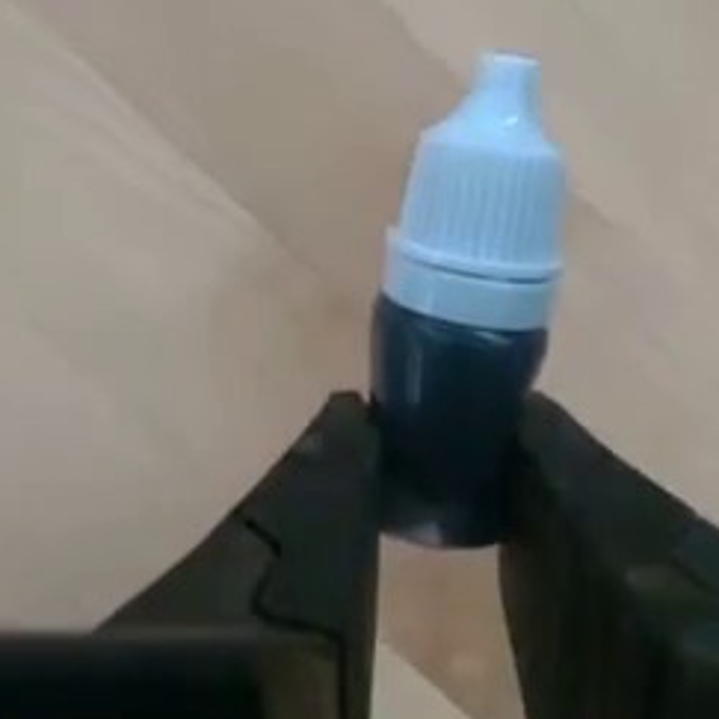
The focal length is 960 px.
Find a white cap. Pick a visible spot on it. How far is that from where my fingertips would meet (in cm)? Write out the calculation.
Where the fingertips would meet: at (442, 459), depth ≈ 10.9 cm
White cap: at (474, 241), depth ≈ 8.9 cm
Ahead = object depth - fingertip depth = 8.9 - 10.9 = -2.0 cm
Right of the fingertips ≈ 0.1 cm
Down from the fingertips ≈ -2.4 cm
Distance = √(ahead² + right² + down²) = √((-2.0)² + 0.1² + (-2.4)²) = 3.1 cm
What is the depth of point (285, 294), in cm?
18.8
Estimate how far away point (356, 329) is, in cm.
18.7
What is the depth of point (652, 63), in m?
0.177
